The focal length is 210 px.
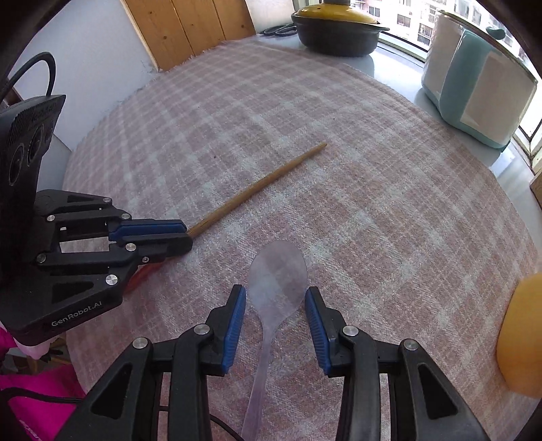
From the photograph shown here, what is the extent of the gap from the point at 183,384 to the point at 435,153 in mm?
251

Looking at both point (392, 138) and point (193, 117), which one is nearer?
point (392, 138)

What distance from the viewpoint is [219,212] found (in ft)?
0.515

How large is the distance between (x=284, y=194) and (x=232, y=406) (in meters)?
0.160

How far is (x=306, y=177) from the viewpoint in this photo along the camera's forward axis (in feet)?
0.520

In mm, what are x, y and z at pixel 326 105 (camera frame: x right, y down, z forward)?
(58, -141, 189)

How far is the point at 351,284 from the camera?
0.410 feet

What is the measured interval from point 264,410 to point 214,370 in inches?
2.97

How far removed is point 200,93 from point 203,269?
262mm

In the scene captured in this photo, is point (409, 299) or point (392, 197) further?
point (392, 197)

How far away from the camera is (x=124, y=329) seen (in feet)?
0.442

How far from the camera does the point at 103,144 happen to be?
0.846ft

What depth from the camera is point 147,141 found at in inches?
8.65

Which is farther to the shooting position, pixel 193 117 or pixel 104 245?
pixel 193 117

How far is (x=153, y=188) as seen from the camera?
184 millimetres

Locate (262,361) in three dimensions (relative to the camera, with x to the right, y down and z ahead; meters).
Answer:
(-0.007, 0.080, 0.115)

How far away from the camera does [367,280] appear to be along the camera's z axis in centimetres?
12.4
